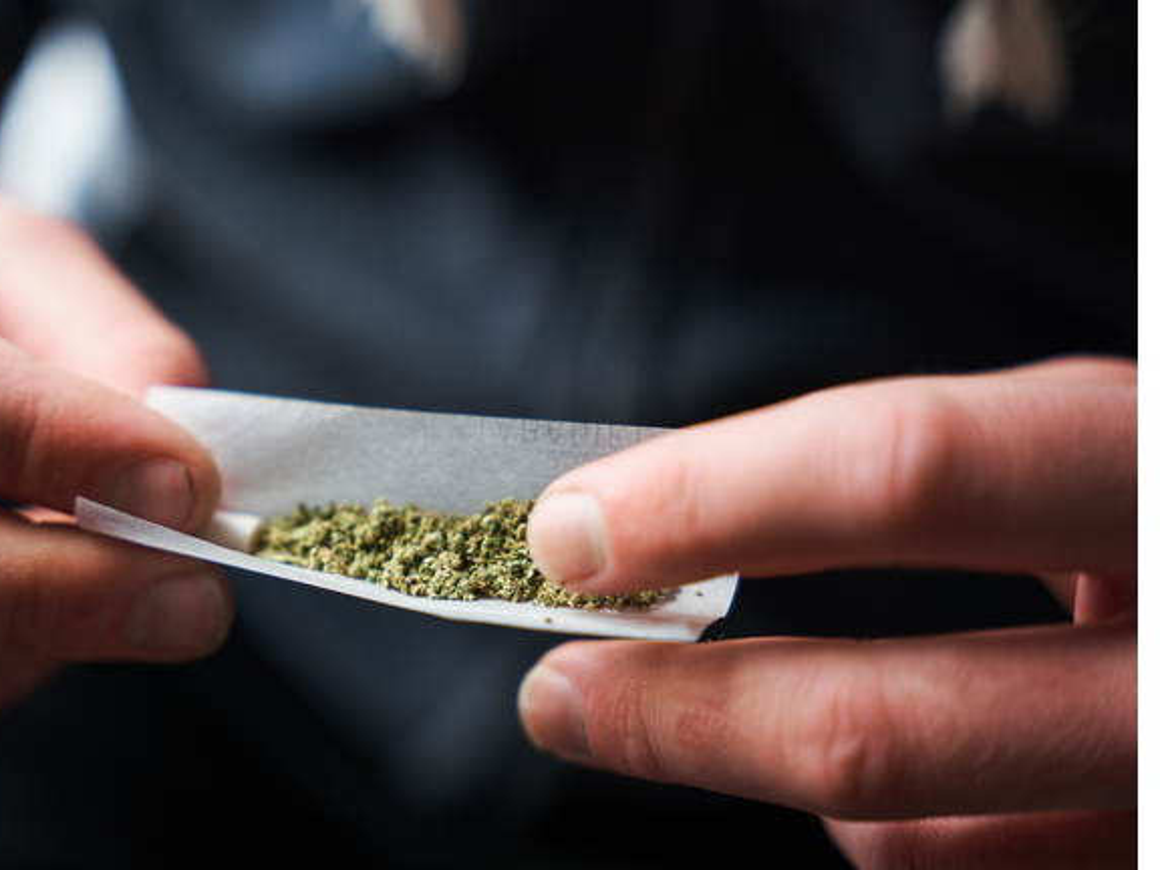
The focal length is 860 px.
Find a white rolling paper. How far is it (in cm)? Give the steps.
Location: (397, 472)
Edge pixels: (83, 502), (736, 574)
Size in the image = √((736 - 83)² + (574 - 502)²) = 657 px
Real size ≈ 8.5 cm
Distance from the camera = focal length × real size / size in the image = 860 × 8.5 / 657 = 11.1 cm
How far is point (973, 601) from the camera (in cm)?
15.4
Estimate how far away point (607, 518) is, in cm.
8.0
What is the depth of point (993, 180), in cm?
15.4
